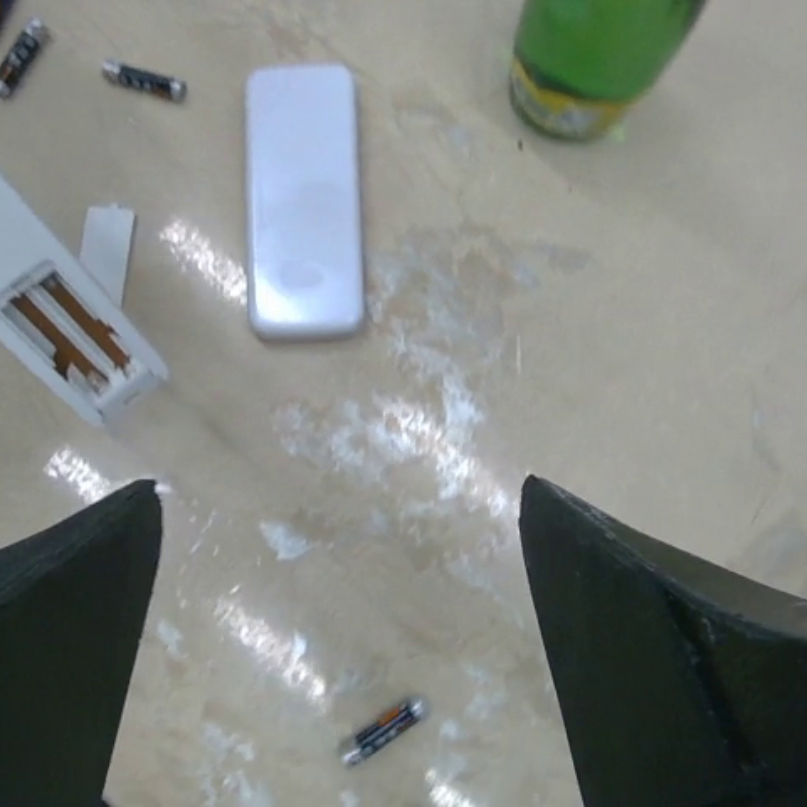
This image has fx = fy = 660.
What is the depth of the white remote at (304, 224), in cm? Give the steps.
Physical size ≈ 13.4 cm
Edge pixels: (302, 66), (307, 338)
Size in the image = sqrt((307 - 302)^2 + (338 - 66)^2) = 272 px
Depth = focal length * physical size / size in the image = 660 * 13.4 / 272 = 32.5 cm
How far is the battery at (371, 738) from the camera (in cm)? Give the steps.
Physical size ≈ 4.5 cm
Edge pixels: (341, 759), (424, 702)
Size in the image = sqrt((424 - 341)^2 + (759 - 702)^2) = 101 px
Depth = focal length * physical size / size in the image = 660 * 4.5 / 101 = 29.4 cm
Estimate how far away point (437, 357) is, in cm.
31.5
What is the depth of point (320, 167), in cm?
31.0
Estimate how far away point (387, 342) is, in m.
0.316
